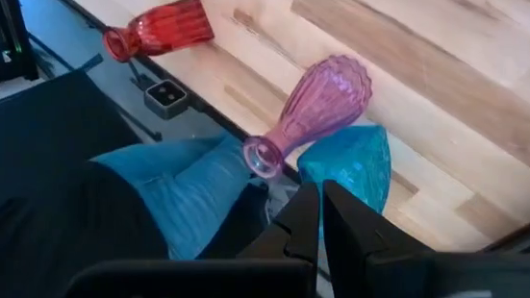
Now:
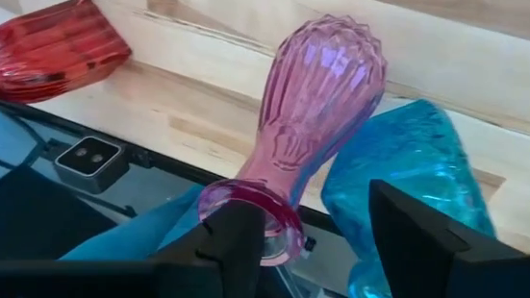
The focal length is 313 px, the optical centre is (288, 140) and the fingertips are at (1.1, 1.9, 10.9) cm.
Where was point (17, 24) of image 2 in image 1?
[158, 10]
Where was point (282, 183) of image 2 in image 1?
[283, 145]
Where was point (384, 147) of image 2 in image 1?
[346, 145]
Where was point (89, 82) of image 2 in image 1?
[182, 48]
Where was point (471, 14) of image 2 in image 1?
[417, 86]
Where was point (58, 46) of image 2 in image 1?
[174, 28]
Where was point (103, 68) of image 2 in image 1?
[194, 44]
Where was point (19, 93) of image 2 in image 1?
[147, 51]
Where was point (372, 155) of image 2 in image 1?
[338, 147]
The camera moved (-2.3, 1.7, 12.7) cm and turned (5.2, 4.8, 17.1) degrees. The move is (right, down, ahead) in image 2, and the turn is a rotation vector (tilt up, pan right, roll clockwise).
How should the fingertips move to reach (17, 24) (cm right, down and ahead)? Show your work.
Same point in image 1: (158, 10)
Lens distortion: small
Corrected for the turn = (158, 10) rotated by (-5.2, -4.8, -17.1) degrees = (101, 85)
Shift in x = 101 - 17 = 84 px
Pixels from centre = 101 - 288 = -187 px
Depth = (focal length · move right - pixels from centre · move ahead) / shift = (313 · (-2.3) - (-187) · 12.7) / 84 = (-719.9 - (-2374.9)) / 84 = 1655 / 84 = 19.7 cm
Right of the camera ≈ -17.3 cm
Down from the camera ≈ -7.4 cm
Offset = (right, down, depth) - fingertips = (-17.3, -7.4, 19.7) - (1.1, 1.9, 10.9) = (-18.4, -9.3, 8.8) cm
Would closing now pinch that exact spot? no
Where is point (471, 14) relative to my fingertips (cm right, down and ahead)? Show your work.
Same point in image 1: (417, 86)
Lens distortion: small
Corrected for the turn = (417, 86) rotated by (-5.2, -4.8, -17.1) degrees = (370, 86)
Shift in x = 370 - 471 = -101 px
Pixels from centre = 370 - 288 = 82 px
Depth = (focal length · move right - pixels from centre · move ahead) / shift = (313 · (-2.3) - 82 · 12.7) / (-101) = (-719.9 - 1041.4) / (-101) = -1761.3 / (-101) = 17.4 cm
Right of the camera ≈ 10.3 cm
Down from the camera ≈ -7.1 cm
Offset = (right, down, depth) - fingertips = (10.3, -7.1, 17.4) - (1.1, 1.9, 10.9) = (9.2, -9.0, 6.5) cm
Would closing now pinch that exact spot? no
